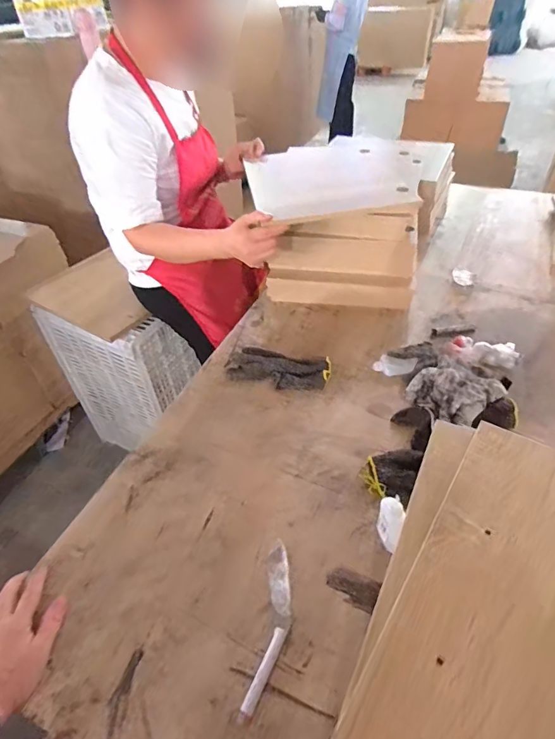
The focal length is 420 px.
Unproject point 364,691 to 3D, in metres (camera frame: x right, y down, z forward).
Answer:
(0.051, 0.189, 0.245)

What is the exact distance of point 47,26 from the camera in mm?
1795

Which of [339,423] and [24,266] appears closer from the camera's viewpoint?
[339,423]

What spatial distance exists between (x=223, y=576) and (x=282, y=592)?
0.267 feet

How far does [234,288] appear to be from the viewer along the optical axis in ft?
3.91

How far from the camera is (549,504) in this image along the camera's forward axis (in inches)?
12.62

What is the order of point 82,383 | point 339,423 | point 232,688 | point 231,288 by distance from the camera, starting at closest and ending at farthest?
1. point 232,688
2. point 339,423
3. point 231,288
4. point 82,383

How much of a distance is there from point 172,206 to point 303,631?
954mm

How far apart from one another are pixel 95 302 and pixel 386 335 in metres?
0.85

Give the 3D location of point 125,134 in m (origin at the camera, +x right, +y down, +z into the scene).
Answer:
(-0.307, -0.475, 0.843)

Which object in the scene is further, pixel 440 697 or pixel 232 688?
pixel 232 688

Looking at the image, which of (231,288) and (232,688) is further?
(231,288)

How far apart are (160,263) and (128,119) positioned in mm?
341

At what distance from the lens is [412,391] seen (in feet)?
2.23

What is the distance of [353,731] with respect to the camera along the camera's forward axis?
23.3cm

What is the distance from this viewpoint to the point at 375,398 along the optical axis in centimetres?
73.6

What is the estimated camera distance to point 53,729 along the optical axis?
42.2 cm

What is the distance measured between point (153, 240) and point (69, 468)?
1.25 metres

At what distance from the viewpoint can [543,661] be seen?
250 mm

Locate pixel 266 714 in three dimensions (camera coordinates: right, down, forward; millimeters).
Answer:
(-11, 351, 425)

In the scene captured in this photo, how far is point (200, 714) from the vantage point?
425 millimetres

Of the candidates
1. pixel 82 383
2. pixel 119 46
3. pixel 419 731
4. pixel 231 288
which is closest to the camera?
pixel 419 731

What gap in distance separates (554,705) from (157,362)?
1145 mm
